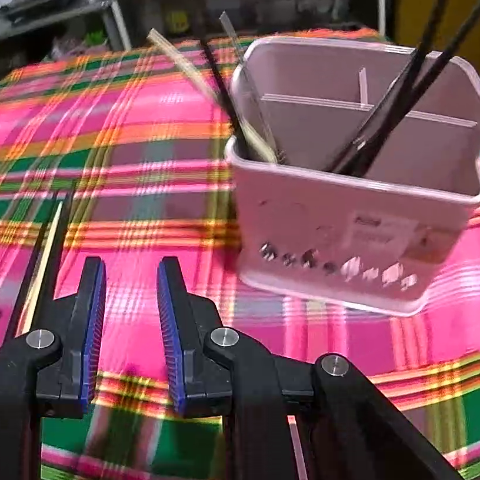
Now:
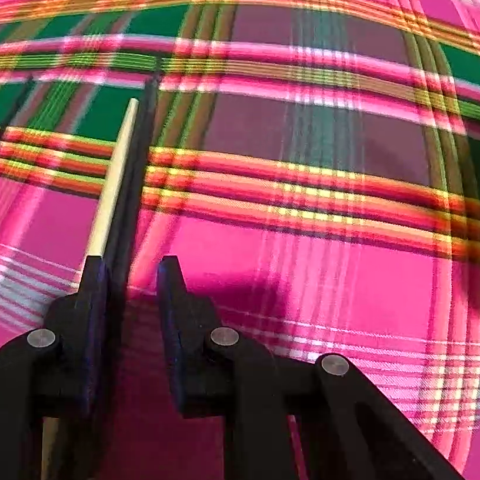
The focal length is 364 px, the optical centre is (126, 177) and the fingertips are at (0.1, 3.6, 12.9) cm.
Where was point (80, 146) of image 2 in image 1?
[35, 228]
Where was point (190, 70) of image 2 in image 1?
[89, 186]
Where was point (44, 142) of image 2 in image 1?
[18, 227]
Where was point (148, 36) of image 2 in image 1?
[69, 169]
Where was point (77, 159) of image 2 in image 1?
[33, 235]
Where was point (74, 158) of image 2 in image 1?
[32, 235]
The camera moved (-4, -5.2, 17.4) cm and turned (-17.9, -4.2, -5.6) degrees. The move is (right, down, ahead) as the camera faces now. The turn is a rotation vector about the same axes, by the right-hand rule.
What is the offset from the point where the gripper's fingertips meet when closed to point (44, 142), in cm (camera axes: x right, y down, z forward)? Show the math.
Same point in image 1: (18, 227)
Lens distortion: too large to triangulate
Depth by eye ≈ 18.0 cm
Right of the camera ≈ -4.2 cm
Down from the camera ≈ -1.8 cm
Offset = (right, down, depth) - fingertips = (-4.2, -1.8, 18.0) - (0.1, 3.6, 12.9) = (-4.3, -5.4, 5.1) cm
Would closing now pinch that exact spot? no
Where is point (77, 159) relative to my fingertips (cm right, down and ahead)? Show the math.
Same point in image 1: (33, 235)
Lens distortion: small
With the camera's turn undone = (33, 235) rotated by (17.9, 4.2, 5.6) degrees = (61, 112)
Shift in y = 112 - 159 = -47 px
Pixels from centre = 112 - 177 = -65 px
Depth = (focal length * move down - pixels from centre * move ahead) / shift = (364 * (-5.2) - (-65) * 17.4) / (-47) = (-1892.8 - (-1131)) / (-47) = -761.8 / (-47) = 16.2 cm
Right of the camera = (x - centre x) * depth / focal length = (77 - 126) * 16.2 / 364 = -2.2 cm
Down from the camera = (y - centre y) * depth / focal length = (159 - 177) * 16.2 / 364 = -0.8 cm
Offset = (right, down, depth) - fingertips = (-2.2, -0.8, 16.2) - (0.1, 3.6, 12.9) = (-2.3, -4.4, 3.3) cm
Would closing now pinch that exact spot? no
